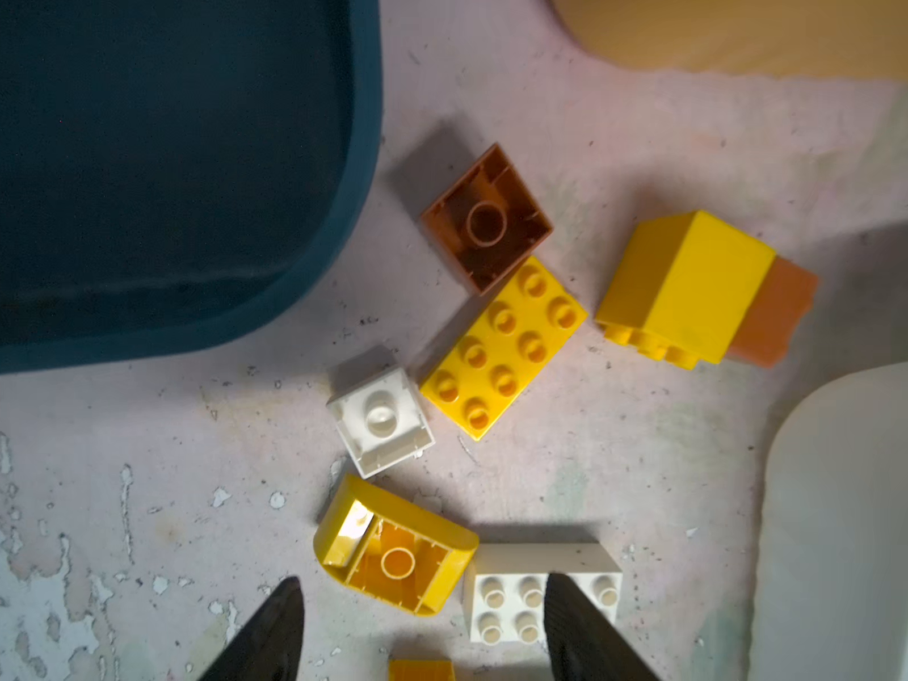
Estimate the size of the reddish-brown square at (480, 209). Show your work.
Physical span ≈ 3.2 cm
Opposite edges: (458, 181), (522, 261)
Span in the image = √((522 - 458)² + (261 - 181)²) = 102 px
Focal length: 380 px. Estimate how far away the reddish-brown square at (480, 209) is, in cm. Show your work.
Distance from the camera = focal length · physical span / span in the image = 380 · 3.2 / 102 = 11.9 cm
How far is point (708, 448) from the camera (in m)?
0.173
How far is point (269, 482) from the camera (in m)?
0.160
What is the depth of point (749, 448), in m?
0.174
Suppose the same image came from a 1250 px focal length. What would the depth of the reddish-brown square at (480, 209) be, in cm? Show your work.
Distance from the camera = focal length · physical span / span in the image = 1250 · 3.2 / 102 = 39.2 cm
